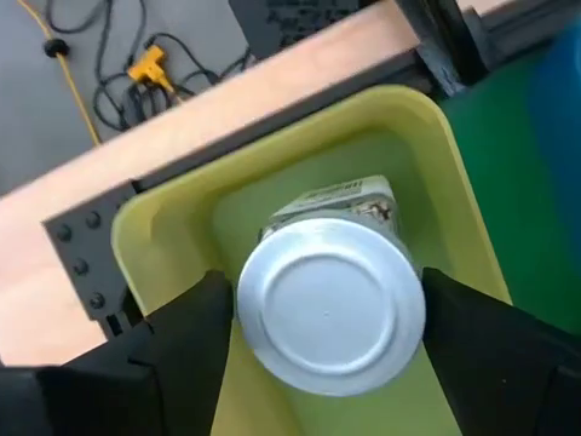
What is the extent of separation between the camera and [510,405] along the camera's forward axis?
6.7cm

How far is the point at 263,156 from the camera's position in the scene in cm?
15.7

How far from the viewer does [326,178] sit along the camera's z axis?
7.27 inches

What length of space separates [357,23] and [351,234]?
4.94 inches

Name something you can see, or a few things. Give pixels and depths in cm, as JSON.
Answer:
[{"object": "white-topped jar", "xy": [333, 307], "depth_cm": 8.8}]

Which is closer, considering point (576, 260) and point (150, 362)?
point (150, 362)

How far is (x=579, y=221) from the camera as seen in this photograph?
16.0 centimetres

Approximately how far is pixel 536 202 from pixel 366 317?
0.430 feet

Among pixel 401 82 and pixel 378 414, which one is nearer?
pixel 401 82

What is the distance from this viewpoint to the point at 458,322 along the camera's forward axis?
0.08 m

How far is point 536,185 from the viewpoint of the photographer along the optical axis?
17.3 cm

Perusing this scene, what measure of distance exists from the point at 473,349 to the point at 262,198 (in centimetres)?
13.2

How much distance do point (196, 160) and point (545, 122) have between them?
0.15 metres

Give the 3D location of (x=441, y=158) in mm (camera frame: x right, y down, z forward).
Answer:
(52, -21, 137)

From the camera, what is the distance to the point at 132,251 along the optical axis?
0.16 meters

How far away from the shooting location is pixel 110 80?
107.5 cm

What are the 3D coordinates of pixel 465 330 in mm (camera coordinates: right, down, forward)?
(36, 23, 80)
